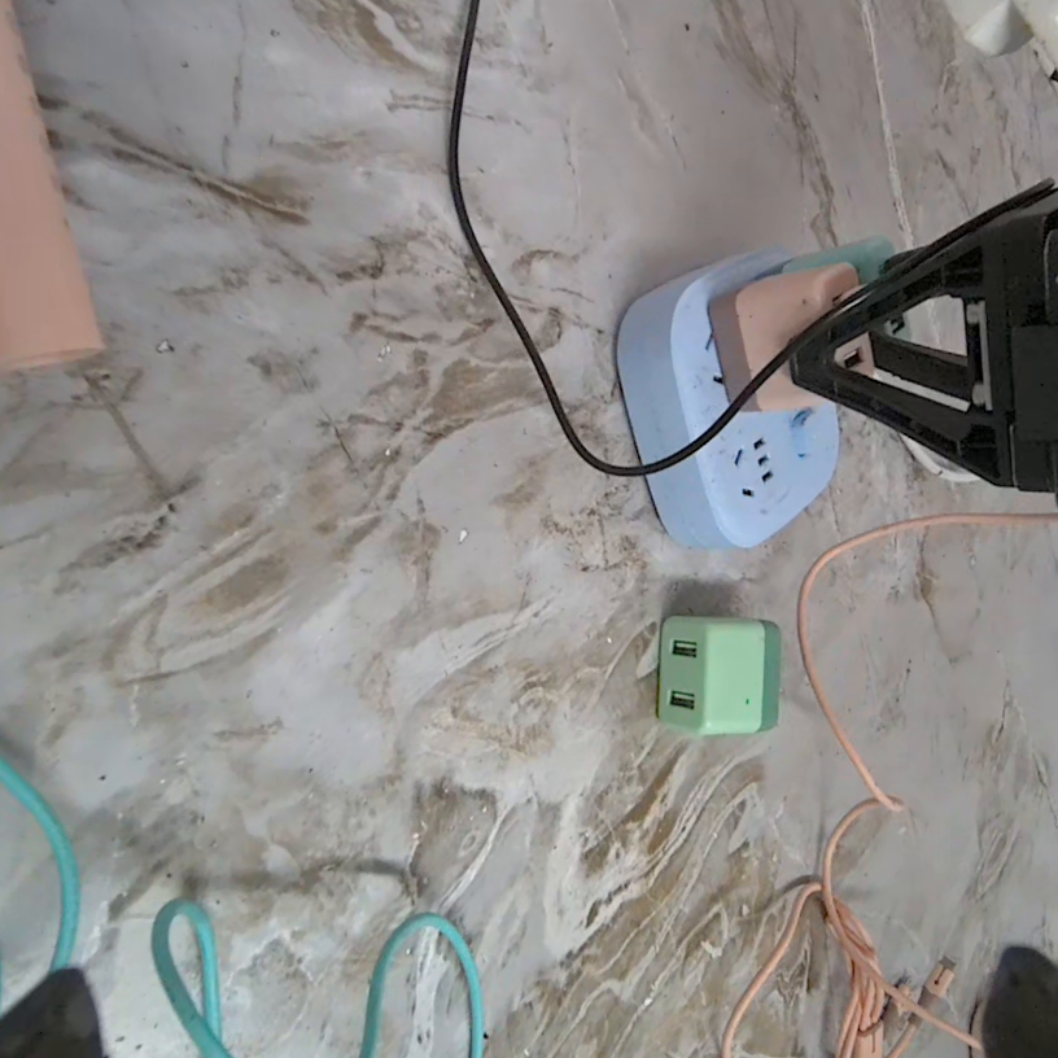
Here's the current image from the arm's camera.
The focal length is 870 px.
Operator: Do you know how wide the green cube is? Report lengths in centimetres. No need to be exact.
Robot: 5 centimetres
